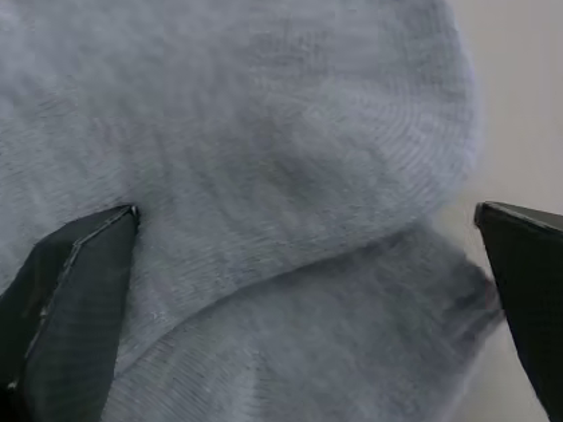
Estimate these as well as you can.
Prompt: So how far away from us is point x=298, y=46 in this picture? Use centimeters. Digits only.
Response: 10.5

Prompt: So how far away from us is point x=359, y=188 in this picture? Use centimeters. Digits only.
Response: 9.2

Prompt: So how far away from us is point x=276, y=201 in this picture? Use centimeters. Digits only.
Response: 9.3

Prompt: So how far away from us is point x=46, y=189 in this picture? Use centimeters. Digits only.
Response: 9.6

Prompt: So how far away from us is point x=75, y=75 in this picture? Use centimeters. Digits only.
Response: 10.2

Prompt: So how far away from us is point x=118, y=131 in this picture? Use centimeters. Digits only.
Response: 10.0

Prompt: Report the depth value at point x=554, y=419. Use centimeters. Digits only.
Response: 7.9

Prompt: How far is point x=75, y=75 away from point x=276, y=201? Use centimeters. Digits only.
Response: 4.8

